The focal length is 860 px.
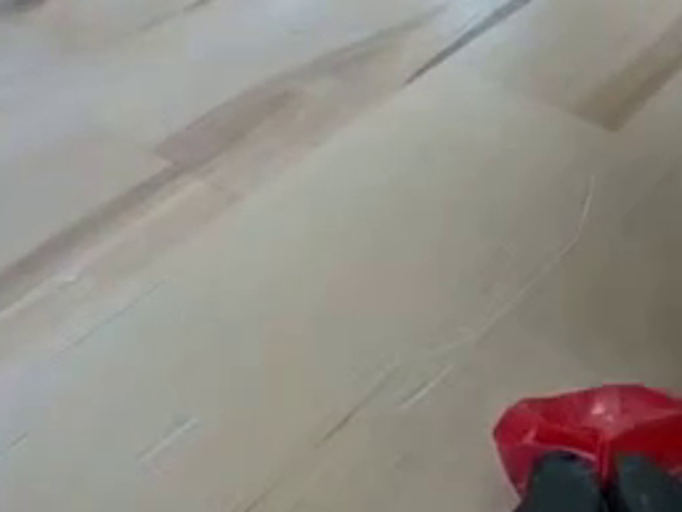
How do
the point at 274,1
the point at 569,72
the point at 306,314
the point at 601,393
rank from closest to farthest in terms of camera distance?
1. the point at 601,393
2. the point at 306,314
3. the point at 569,72
4. the point at 274,1

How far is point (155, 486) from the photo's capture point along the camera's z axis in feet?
0.39

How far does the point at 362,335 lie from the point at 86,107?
0.08 metres

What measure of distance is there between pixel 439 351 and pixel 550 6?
0.12 metres

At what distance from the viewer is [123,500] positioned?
11.8 cm

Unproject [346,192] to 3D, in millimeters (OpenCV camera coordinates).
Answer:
(2, -11, 163)

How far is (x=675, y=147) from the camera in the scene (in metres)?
0.17

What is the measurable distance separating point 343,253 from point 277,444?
0.131 feet

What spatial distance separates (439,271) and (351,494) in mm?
45

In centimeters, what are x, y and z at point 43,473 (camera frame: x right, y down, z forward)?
(-3.8, 2.9, 12.2)

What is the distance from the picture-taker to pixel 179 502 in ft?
0.38

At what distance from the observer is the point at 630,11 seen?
21.3 centimetres

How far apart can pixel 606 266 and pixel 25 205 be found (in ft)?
0.33

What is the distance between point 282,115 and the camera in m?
0.18

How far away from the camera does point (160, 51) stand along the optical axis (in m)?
0.20

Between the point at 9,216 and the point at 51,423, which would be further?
the point at 9,216

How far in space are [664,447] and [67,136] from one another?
0.408 ft

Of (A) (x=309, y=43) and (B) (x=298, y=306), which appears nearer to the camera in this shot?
(B) (x=298, y=306)

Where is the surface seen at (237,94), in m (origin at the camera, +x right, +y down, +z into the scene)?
(-0.020, -0.032, 0.187)

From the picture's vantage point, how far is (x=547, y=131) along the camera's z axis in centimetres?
17.6

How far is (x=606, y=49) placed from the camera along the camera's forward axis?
200 mm

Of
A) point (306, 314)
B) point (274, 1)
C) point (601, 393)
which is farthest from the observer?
point (274, 1)

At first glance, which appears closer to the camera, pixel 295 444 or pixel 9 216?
pixel 295 444
